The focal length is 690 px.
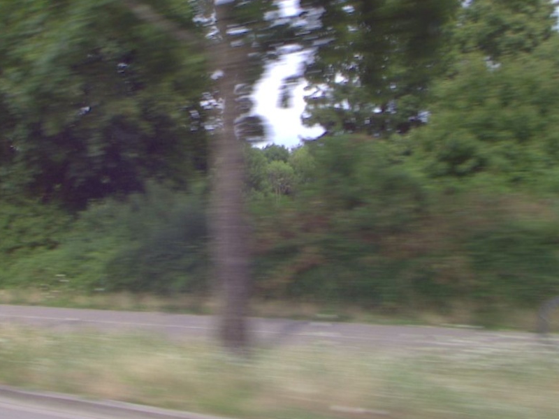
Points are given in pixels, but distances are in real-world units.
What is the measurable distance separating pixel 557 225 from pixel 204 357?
7457 mm

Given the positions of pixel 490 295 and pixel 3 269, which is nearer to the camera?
pixel 490 295

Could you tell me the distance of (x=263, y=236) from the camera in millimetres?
14761

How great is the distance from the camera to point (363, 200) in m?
15.5

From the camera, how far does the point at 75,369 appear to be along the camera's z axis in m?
7.08

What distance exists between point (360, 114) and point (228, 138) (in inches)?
1209

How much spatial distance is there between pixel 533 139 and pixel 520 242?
45.1 ft

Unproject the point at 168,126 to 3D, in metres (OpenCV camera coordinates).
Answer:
(-2.93, -2.09, 17.88)

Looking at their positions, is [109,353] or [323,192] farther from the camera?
[323,192]

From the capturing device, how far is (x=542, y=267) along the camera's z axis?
1162 cm

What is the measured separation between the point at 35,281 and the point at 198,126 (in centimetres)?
815

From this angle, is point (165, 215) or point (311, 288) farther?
point (165, 215)

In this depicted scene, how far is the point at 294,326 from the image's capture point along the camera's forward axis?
11318 mm

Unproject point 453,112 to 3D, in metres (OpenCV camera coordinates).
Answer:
(5.85, -3.17, 24.75)

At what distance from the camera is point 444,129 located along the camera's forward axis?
2519 cm

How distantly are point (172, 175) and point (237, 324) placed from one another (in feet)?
40.1

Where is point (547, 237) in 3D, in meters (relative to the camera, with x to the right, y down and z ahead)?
(4.38, 0.47, 12.02)

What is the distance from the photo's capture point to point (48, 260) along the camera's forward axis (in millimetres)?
16273

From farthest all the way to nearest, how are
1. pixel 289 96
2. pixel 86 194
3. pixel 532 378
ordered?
pixel 86 194, pixel 289 96, pixel 532 378

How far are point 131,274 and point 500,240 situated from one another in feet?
25.2

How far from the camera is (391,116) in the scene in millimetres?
36721

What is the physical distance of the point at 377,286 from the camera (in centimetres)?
1271

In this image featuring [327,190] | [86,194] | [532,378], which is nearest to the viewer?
[532,378]
